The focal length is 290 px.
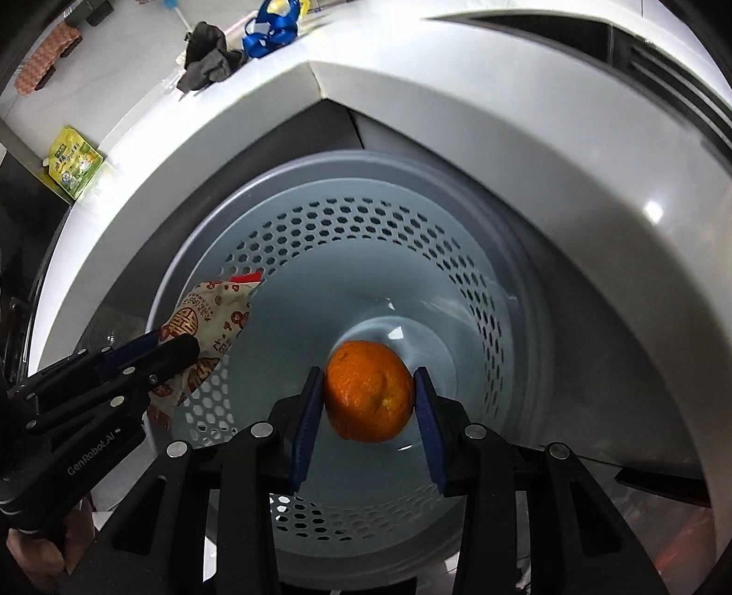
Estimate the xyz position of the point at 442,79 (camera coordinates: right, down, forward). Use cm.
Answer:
(2.8, -8.2, 8.1)

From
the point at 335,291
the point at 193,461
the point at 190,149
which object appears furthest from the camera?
the point at 335,291

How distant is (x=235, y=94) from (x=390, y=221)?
149 millimetres

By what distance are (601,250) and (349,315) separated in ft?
1.030

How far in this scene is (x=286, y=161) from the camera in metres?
0.199

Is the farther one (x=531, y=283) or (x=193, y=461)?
(x=531, y=283)

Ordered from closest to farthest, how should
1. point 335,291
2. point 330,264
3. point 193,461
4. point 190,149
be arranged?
point 193,461, point 190,149, point 330,264, point 335,291

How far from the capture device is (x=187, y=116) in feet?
0.553

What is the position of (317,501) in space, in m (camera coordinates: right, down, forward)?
(-0.038, 0.156, 0.178)

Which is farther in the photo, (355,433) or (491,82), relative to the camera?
(355,433)

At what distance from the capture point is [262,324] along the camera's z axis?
278mm

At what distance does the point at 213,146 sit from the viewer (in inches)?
5.99

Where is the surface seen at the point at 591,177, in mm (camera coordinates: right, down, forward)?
(56, -31, 51)

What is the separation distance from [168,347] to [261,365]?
0.560 ft

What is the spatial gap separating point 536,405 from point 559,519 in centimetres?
5.8

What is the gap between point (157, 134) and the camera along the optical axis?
0.192 m

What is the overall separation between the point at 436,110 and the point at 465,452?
117 mm

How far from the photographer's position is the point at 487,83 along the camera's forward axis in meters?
0.074

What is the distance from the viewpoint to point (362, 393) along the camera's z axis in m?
0.104

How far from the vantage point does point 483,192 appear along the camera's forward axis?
5.01 inches

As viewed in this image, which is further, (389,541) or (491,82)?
(389,541)

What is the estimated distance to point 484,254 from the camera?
0.135m

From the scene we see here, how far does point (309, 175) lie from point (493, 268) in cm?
13.6
